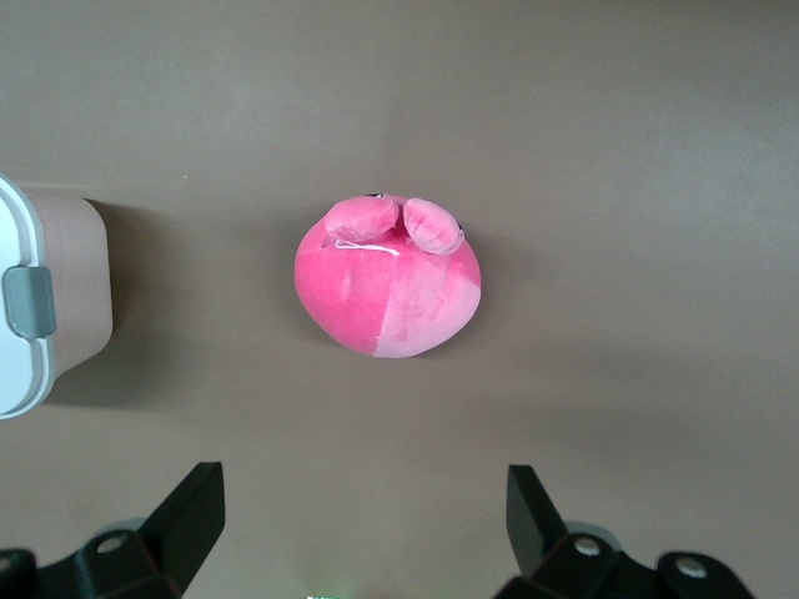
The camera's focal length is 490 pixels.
Operator: Which is nearer to the fingers' tips: the toy or the lid?
Robot: the toy
